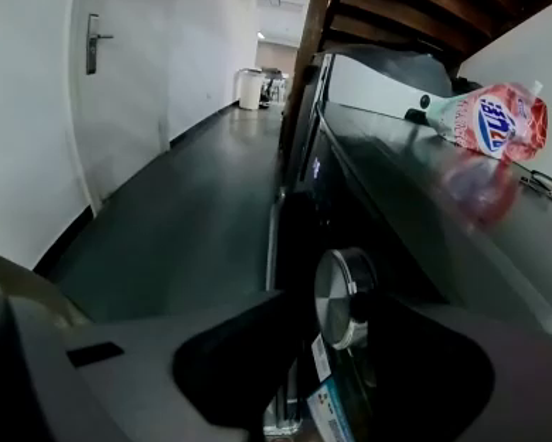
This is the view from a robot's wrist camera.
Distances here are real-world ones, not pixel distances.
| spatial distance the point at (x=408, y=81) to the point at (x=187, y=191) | 1.559 metres |
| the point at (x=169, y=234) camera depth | 1.240 metres |
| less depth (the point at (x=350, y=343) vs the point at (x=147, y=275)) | the point at (x=350, y=343) |
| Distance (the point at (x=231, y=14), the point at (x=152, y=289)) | 3.878 metres |
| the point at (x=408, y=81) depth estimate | 0.524 metres |
